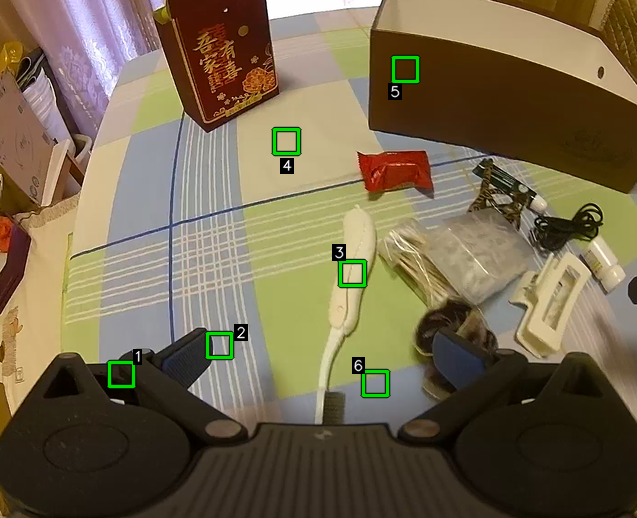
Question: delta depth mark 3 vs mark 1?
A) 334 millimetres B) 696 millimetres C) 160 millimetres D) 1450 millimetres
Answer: C

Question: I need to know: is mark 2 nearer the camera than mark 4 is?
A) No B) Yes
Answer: B

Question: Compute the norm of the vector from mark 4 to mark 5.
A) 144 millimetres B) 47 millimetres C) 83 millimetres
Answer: A

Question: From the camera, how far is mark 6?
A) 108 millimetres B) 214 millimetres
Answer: B

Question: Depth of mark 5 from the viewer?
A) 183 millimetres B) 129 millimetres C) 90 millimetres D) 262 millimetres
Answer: D

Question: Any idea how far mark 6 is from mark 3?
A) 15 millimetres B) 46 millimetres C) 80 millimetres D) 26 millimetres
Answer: C

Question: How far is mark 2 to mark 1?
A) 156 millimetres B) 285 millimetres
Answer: A

